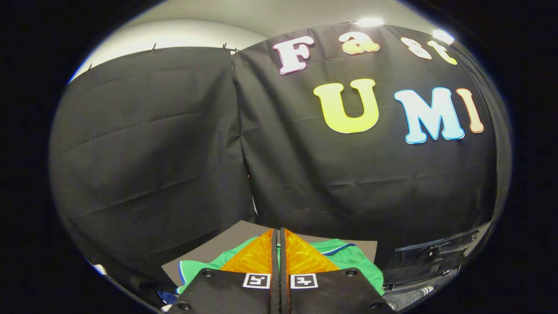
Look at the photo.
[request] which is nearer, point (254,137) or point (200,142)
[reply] point (200,142)
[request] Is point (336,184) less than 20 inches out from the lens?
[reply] no
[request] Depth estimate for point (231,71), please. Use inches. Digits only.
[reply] 35.2
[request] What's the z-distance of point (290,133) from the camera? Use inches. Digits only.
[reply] 34.8
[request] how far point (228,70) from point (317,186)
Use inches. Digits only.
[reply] 40.3
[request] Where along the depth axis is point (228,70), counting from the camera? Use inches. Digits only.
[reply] 34.8
